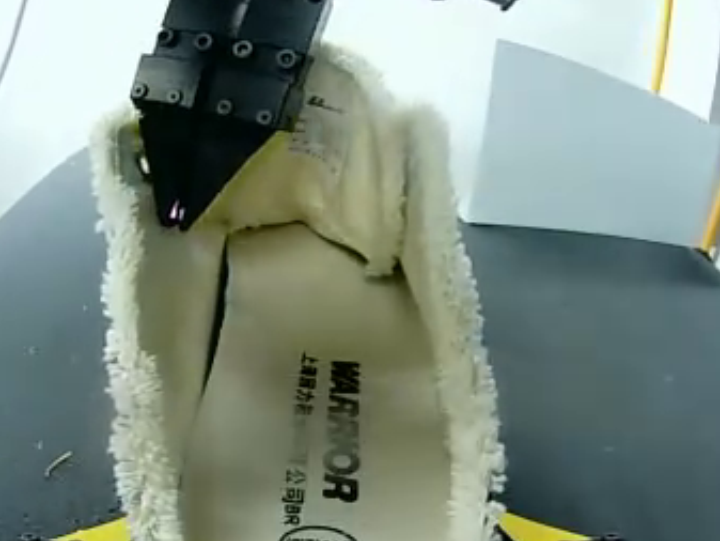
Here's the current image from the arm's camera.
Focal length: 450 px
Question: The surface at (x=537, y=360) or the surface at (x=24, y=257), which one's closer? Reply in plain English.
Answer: The surface at (x=537, y=360) is closer.

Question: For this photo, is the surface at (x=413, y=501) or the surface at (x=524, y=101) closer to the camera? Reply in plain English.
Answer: It's the surface at (x=413, y=501).

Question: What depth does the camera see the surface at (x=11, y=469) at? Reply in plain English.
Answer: I'd say 10.6 cm.

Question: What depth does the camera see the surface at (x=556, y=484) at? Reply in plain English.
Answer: Looks like 13.1 cm.

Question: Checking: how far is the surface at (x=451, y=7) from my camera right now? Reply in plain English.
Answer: Depth: 122.5 cm.

